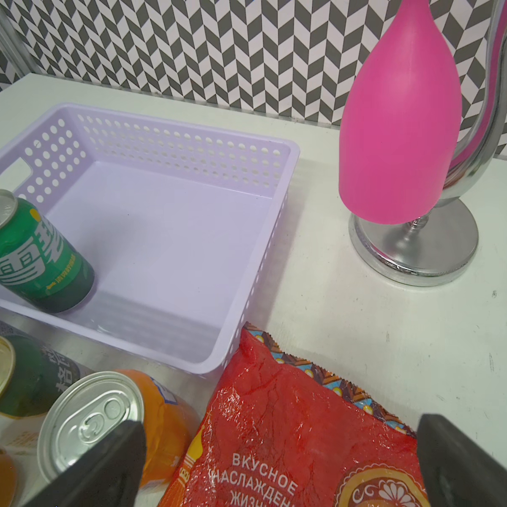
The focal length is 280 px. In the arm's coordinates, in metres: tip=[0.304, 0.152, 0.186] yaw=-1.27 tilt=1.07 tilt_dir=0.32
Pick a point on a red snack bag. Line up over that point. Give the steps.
Red snack bag: pixel (297, 440)
Where the gripper would land: (270, 452)
Error right in the image ≈ 0.020 m
Error up in the image ≈ 0.007 m
Image right, in the arm's axes = (cos(yaw), sin(yaw)) = (cos(-1.27), sin(-1.27)) = (0.296, -0.955)
Image up, in the arm's axes = (-sin(yaw), cos(yaw)) = (0.955, 0.296)
Move = error right × image right + error up × image up = 0.020 × (0.296, -0.955) + 0.007 × (0.955, 0.296) = (0.013, -0.017) m
Goal = tip + move = (0.304, 0.152) + (0.013, -0.017) = (0.317, 0.135) m
Length of the move = √(0.013² + (-0.017)²) = 0.021 m
Lined up before moving (within 0.02 m)? 0.021 ≥ 0.02, so no
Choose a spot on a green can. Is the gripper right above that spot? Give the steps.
Green can: pixel (1, 236)
Where the gripper would land: (270, 452)
Error right in the image ≈ -0.215 m
Error up in the image ≈ 0.131 m
Image right, in the arm's axes = (cos(yaw), sin(yaw)) = (cos(-1.27), sin(-1.27)) = (0.296, -0.955)
Image up, in the arm's axes = (-sin(yaw), cos(yaw)) = (0.955, 0.296)
Move = error right × image right + error up × image up = -0.215 × (0.296, -0.955) + 0.131 × (0.955, 0.296) = (0.061, 0.244) m
Goal = tip + move = (0.304, 0.152) + (0.061, 0.244) = (0.365, 0.396) m
Length of the move = √(0.061² + 0.244²) = 0.252 m
Lined up (within 0.02 m)? 0.252 ≥ 0.02, so no
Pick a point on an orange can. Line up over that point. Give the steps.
Orange can: pixel (108, 398)
Where the gripper would land: (270, 452)
Error right in the image ≈ -0.090 m
Error up in the image ≈ 0.018 m
Image right, in the arm's axes = (cos(yaw), sin(yaw)) = (cos(-1.27), sin(-1.27)) = (0.296, -0.955)
Image up, in the arm's axes = (-sin(yaw), cos(yaw)) = (0.955, 0.296)
Move = error right × image right + error up × image up = -0.090 × (0.296, -0.955) + 0.018 × (0.955, 0.296) = (-0.009, 0.091) m
Goal = tip + move = (0.304, 0.152) + (-0.009, 0.091) = (0.295, 0.243) m
Length of the move = √((-0.009)² + 0.091²) = 0.091 m
Lined up before moving (within 0.02 m)? 0.091 ≥ 0.02, so no
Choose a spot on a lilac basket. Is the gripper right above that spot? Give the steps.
Lilac basket: pixel (164, 196)
Where the gripper would land: (270, 452)
Error right in the image ≈ -0.140 m
Error up in the image ≈ 0.276 m
Image right, in the arm's axes = (cos(yaw), sin(yaw)) = (cos(-1.27), sin(-1.27)) = (0.296, -0.955)
Image up, in the arm's axes = (-sin(yaw), cos(yaw)) = (0.955, 0.296)
Move = error right × image right + error up × image up = -0.140 × (0.296, -0.955) + 0.276 × (0.955, 0.296) = (0.222, 0.215) m
Goal = tip + move = (0.304, 0.152) + (0.222, 0.215) = (0.526, 0.367) m
Length of the move = √(0.222² + 0.215²) = 0.309 m
Lined up (within 0.02 m)? 0.309 ≥ 0.02, so no
